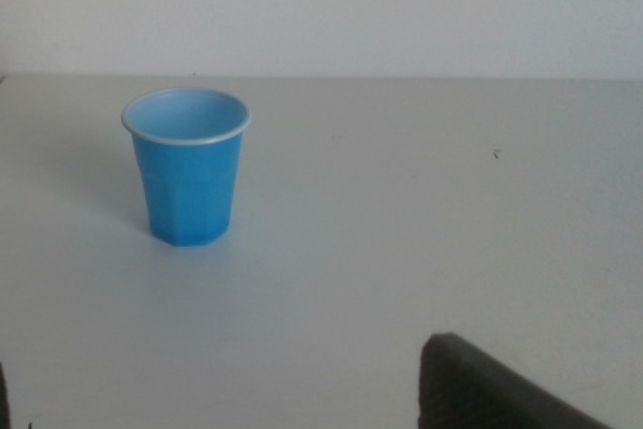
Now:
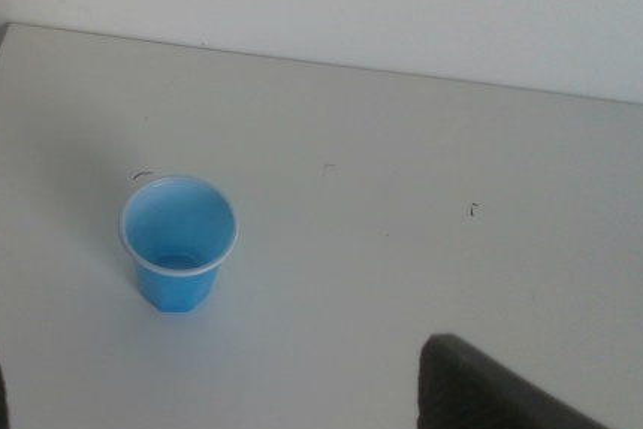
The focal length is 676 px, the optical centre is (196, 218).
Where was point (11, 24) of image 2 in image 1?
[6, 78]
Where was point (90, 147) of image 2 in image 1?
[87, 143]
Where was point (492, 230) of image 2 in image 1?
[520, 167]
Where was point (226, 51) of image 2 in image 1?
[216, 79]
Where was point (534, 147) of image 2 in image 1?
[539, 113]
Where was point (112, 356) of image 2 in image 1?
[123, 285]
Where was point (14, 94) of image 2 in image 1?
[8, 117]
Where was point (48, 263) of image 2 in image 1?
[45, 222]
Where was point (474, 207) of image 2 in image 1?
[495, 153]
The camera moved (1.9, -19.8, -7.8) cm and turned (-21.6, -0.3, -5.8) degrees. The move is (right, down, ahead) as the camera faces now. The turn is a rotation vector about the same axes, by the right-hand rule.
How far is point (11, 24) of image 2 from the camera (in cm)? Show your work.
In image 1: (6, 78)
Lens distortion: small
With the camera's turn undone = (6, 78) rotated by (21.6, 0.3, 5.8) degrees = (9, -249)
Shift in y = -249 - 24 = -273 px
Pixels from centre = -249 - 218 = -467 px
Depth = (focal length * move down - pixels from centre * move ahead) / shift = (676 * (-19.8) - (-467) * (-7.8)) / (-273) = (-13384.8 - 3642.6) / (-273) = -17027.4 / (-273) = 62.4 cm
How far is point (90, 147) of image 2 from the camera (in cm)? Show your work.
In image 1: (87, 143)
Lens distortion: small
With the camera's turn undone = (87, 143) rotated by (21.6, 0.3, 5.8) degrees = (100, -152)
Shift in y = -152 - 147 = -299 px
Pixels from centre = -152 - 218 = -370 px
Depth = (focal length * move down - pixels from centre * move ahead) / shift = (676 * (-19.8) - (-370) * (-7.8)) / (-299) = (-13384.8 - 2886) / (-299) = -16270.8 / (-299) = 54.4 cm
